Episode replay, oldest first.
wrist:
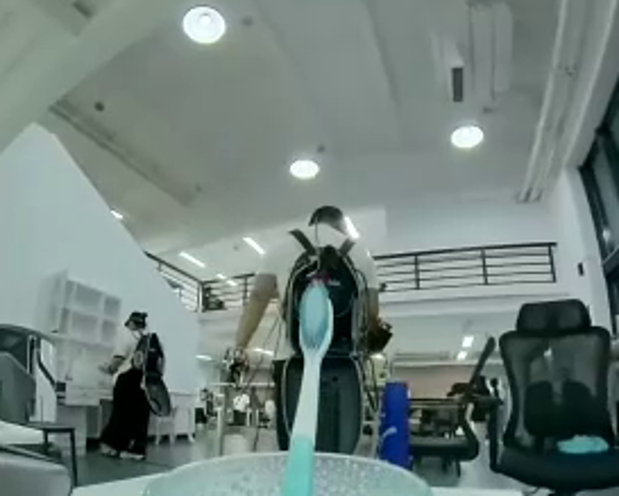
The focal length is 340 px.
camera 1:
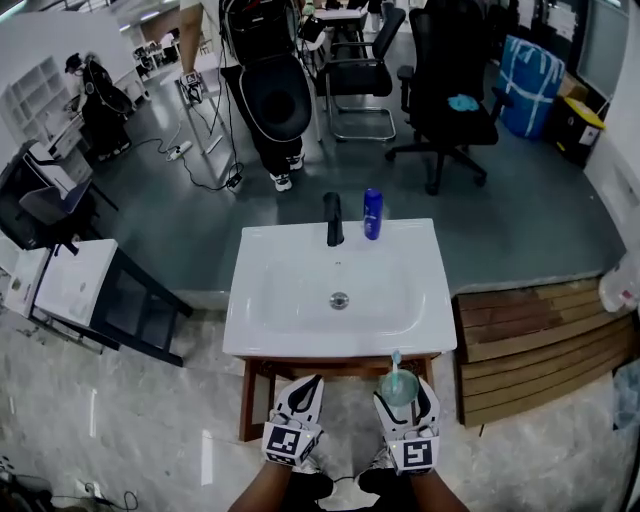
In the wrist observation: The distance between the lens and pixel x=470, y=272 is 5.94 meters.
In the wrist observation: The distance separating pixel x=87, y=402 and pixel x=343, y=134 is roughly 5.76 meters.
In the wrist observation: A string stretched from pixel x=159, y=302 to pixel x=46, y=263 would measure 1.89 meters.
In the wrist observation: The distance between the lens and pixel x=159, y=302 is 4.71 meters.
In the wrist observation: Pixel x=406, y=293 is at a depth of 6.01 meters.
